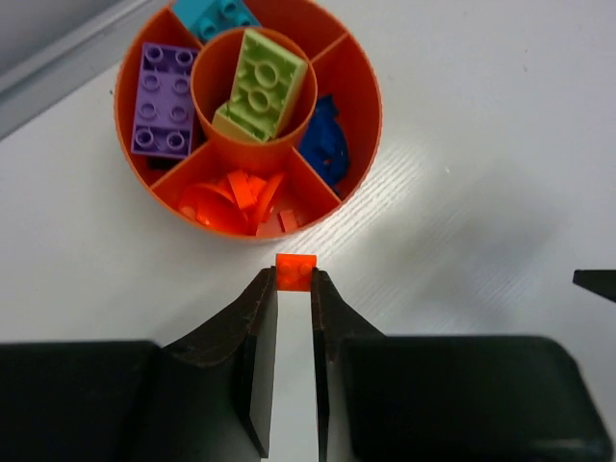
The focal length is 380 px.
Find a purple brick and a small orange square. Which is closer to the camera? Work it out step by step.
Purple brick: at (164, 99), depth: about 20.6 cm
Small orange square: at (295, 270), depth: about 14.4 cm
Comparison: 14.4 < 20.6
Closer to the camera: small orange square
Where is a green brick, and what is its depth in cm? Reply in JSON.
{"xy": [262, 85], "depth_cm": 20.0}
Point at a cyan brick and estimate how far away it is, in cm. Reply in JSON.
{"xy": [217, 14], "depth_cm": 20.2}
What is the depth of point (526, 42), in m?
0.353
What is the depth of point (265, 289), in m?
0.118
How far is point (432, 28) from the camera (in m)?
0.339
